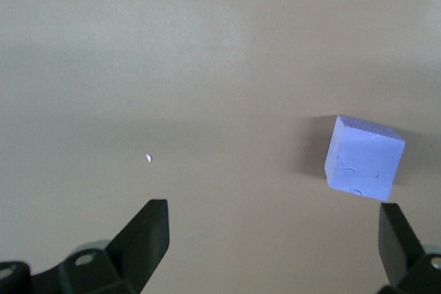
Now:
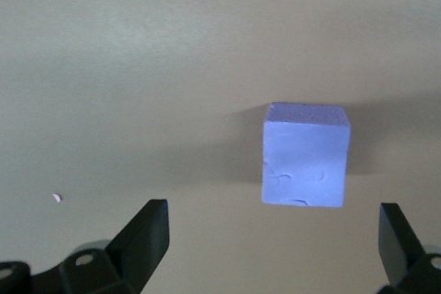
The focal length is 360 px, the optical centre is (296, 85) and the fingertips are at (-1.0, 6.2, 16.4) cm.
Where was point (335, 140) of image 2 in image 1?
[392, 150]
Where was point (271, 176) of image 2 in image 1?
[340, 167]
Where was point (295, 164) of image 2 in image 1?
[360, 162]
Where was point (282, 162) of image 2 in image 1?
[350, 158]
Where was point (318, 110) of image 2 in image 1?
[377, 127]
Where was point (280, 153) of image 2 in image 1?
[350, 152]
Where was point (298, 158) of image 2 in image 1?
[363, 158]
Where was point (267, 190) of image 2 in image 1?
[334, 178]
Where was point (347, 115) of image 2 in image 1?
[399, 134]
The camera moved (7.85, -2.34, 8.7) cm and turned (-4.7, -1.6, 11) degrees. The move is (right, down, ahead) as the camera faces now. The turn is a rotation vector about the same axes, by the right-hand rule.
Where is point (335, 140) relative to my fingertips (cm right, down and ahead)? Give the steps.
Match in image 1: (392, 150)
Lens distortion: small
Corrected for the turn = (392, 150) rotated by (4.7, 1.6, -11) degrees = (410, 100)
Parallax in x = 410 − 335 = 75 px
Pixels from centre = 410 − 296 = 114 px
Depth = (focal length × move right − pixels from centre × move ahead) / parallax = (360 × 7.85 − 114 × 8.7) / 75 = (2826 − 991.8) / 75 = 1834.2 / 75 = 24.5 cm
Right of the camera = (x − centre x) × depth / focal length = (335 − 296) × 24.5 / 360 = 2.7 cm
Down from the camera = (y − centre y) × depth / focal length = (140 − 85) × 24.5 / 360 = 3.7 cm
Offset = (right, down, depth) − fingertips = (2.7, 3.7, 24.5) − (-1.0, 6.2, 16.4) = (3.7, -2.5, 8.1) cm
Would closing now pinch that exact spot? no
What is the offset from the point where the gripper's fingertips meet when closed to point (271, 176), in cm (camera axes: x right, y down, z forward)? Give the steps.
Match in image 1: (340, 167)
Lens distortion: small
Corrected for the turn = (340, 167) rotated by (4.7, 1.6, -11) degrees = (361, 126)
Parallax in x = 361 − 271 = 90 px
Pixels from centre = 361 − 296 = 65 px
Depth = (focal length × move right − pixels from centre × move ahead) / parallax = (360 × 7.85 − 65 × 8.7) / 90 = (2826 − 565.5) / 90 = 2260.5 / 90 = 25.1 cm
Right of the camera = (x − centre x) × depth / focal length = (271 − 296) × 25.1 / 360 = -1.7 cm
Down from the camera = (y − centre y) × depth / focal length = (176 − 85) × 25.1 / 360 = 6.3 cm
Offset = (right, down, depth) − fingertips = (-1.7, 6.3, 25.1) − (-1.0, 6.2, 16.4) = (-0.7, 0.1, 8.7) cm
Would closing now pinch that exact spot? no
